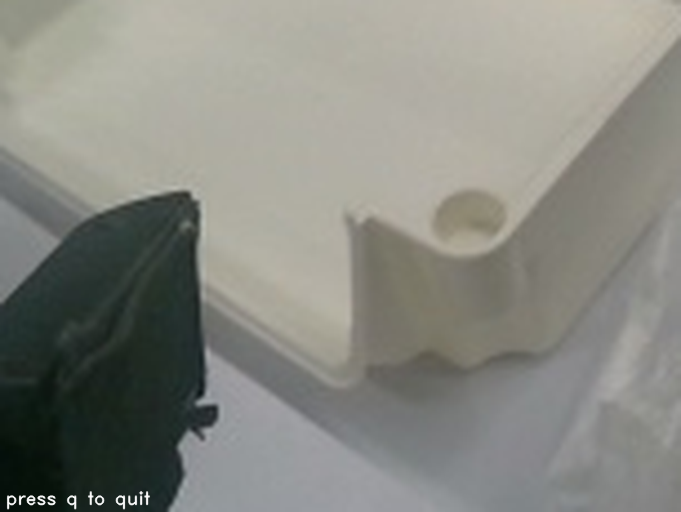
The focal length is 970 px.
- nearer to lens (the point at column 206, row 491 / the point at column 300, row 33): The point at column 206, row 491.
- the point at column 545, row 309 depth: 0.24 metres.
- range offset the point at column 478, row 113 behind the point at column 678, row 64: 0.10 metres.
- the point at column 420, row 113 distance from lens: 0.34 metres.
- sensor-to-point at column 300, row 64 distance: 0.37 metres.
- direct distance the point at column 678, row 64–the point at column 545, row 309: 0.07 metres.
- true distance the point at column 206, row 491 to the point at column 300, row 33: 0.19 metres.
